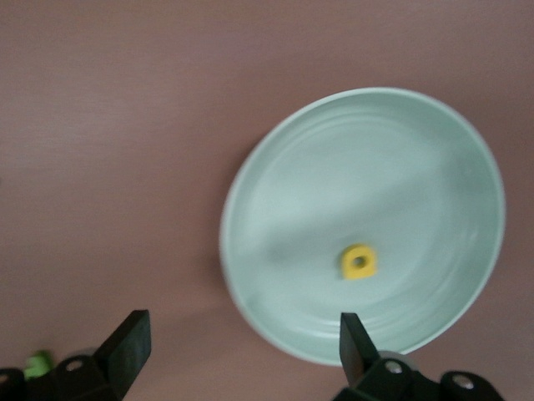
Input: lateral delta fingertips to the green plate at <376, 166>
Output: Right 8.9 cm.
Input: How much does the wrist need to advance for the fingertips to be even with the green plate at <376, 166>?
Output: 7.6 cm.
Input: Where is the green plate at <376, 166> vertically relative to where my hand is pointing, in the wrist camera image?
Output: Up 7.7 cm.
